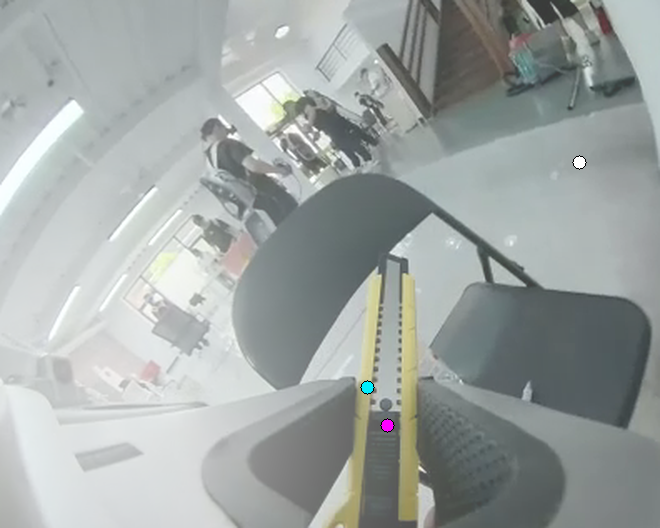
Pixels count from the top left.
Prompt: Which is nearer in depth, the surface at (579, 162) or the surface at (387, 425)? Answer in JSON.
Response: {"value": "surface at (387, 425)"}

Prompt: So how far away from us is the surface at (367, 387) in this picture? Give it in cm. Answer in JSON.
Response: {"value_cm": 11.0}

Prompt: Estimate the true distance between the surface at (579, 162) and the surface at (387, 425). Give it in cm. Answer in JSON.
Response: {"value_cm": 165.3}

